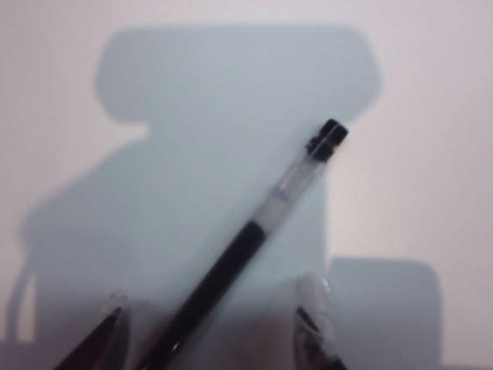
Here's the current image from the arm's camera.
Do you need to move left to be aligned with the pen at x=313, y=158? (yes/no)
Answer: no
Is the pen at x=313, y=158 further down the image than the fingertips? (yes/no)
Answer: no
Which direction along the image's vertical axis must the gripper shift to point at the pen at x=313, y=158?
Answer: up
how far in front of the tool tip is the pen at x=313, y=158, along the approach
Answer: 37 mm
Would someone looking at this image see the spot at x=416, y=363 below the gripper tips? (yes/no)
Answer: yes
